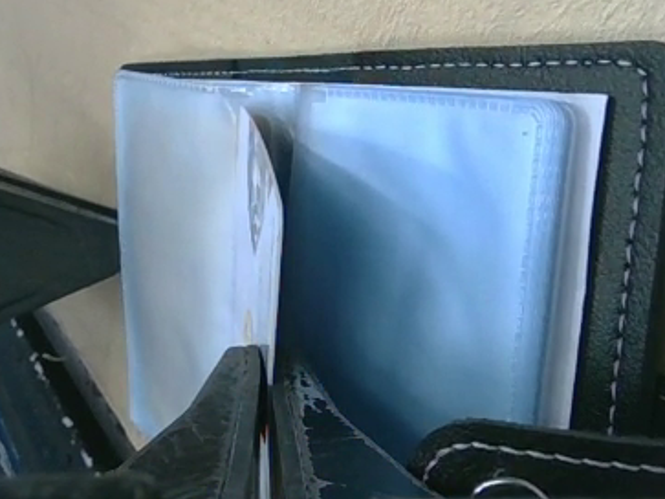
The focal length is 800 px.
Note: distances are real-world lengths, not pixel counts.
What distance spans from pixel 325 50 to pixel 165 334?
0.086m

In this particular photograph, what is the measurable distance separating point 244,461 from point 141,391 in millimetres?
135

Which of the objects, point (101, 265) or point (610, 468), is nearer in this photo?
point (610, 468)

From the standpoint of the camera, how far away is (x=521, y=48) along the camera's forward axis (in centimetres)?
11.4

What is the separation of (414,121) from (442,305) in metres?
0.029

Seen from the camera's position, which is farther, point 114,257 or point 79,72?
point 79,72

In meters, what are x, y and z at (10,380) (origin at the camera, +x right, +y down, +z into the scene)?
(-0.143, 0.058, 0.343)

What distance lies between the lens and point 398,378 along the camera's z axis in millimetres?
139

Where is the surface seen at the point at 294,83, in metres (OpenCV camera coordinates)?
(-0.008, -0.032, 0.151)

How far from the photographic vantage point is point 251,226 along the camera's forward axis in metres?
0.150

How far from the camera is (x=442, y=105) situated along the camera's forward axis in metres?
0.122

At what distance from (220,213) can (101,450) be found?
0.147 metres

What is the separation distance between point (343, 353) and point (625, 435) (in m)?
0.057

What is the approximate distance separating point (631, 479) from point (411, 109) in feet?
0.206

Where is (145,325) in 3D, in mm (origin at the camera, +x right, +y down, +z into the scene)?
(-49, 20, 206)

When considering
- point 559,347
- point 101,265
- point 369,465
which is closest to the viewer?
point 369,465

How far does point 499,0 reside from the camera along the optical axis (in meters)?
0.119

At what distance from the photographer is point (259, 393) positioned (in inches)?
4.56

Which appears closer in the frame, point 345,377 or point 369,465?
point 369,465

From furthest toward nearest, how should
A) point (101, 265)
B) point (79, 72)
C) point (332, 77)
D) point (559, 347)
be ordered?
point (79, 72) > point (101, 265) > point (332, 77) > point (559, 347)

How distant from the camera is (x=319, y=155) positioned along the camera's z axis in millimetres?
147

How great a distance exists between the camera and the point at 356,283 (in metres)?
0.145

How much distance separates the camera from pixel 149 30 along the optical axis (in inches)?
8.26
